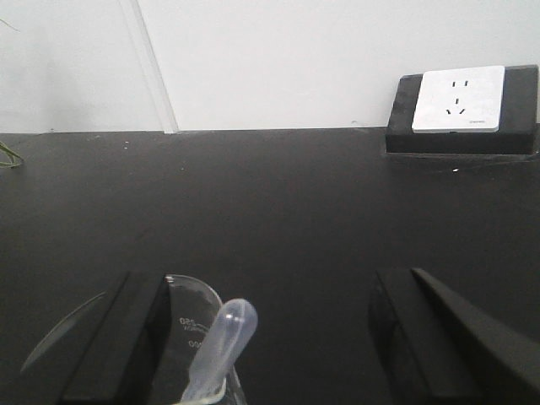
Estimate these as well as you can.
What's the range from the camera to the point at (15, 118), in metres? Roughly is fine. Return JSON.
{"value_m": 1.07}
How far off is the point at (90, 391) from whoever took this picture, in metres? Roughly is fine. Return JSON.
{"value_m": 0.07}
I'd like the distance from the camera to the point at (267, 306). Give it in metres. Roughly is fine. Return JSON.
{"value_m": 0.31}
